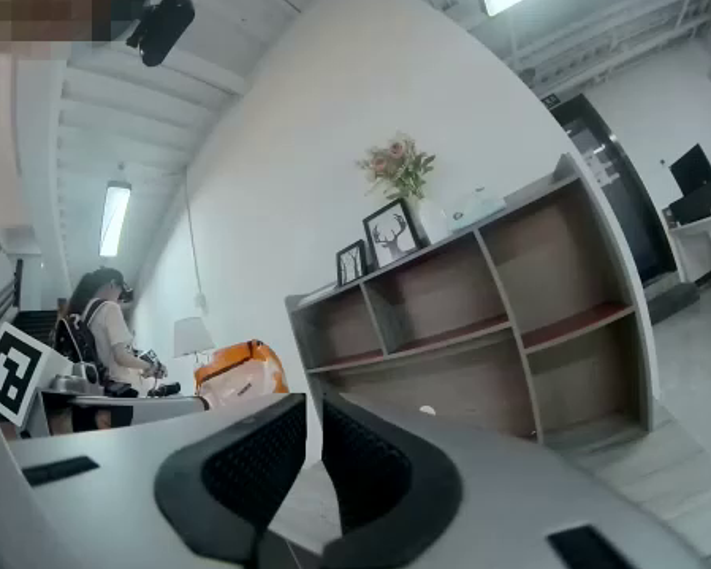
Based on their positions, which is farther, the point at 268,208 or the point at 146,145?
the point at 146,145

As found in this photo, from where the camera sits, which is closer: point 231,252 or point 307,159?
point 307,159

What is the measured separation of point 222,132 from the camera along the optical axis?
2.346 ft

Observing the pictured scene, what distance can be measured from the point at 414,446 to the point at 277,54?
3.052 feet

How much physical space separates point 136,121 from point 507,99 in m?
2.189

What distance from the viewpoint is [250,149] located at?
0.661 meters

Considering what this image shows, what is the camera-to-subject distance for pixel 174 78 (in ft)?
2.789

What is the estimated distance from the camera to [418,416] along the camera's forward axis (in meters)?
0.085

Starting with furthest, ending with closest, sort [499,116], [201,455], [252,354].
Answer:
[499,116] → [252,354] → [201,455]

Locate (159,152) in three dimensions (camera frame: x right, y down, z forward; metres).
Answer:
(-1.139, -0.789, 1.015)

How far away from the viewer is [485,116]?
37.1cm

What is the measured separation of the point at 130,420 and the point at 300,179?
2.023 ft

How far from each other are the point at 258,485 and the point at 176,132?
4.845 ft

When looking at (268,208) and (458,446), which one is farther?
(268,208)

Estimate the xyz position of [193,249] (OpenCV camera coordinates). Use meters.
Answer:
(-0.733, -0.159, 0.933)

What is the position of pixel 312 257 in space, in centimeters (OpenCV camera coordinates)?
(-11.3, -7.2, 62.3)

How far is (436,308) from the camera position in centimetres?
50.1

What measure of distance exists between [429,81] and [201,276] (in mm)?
1069

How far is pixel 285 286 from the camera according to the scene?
2.253 feet

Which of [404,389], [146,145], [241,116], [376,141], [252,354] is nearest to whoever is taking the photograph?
[252,354]

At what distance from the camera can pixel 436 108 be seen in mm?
404

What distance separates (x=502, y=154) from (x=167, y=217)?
1468 mm

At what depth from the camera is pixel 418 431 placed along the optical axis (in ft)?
0.242
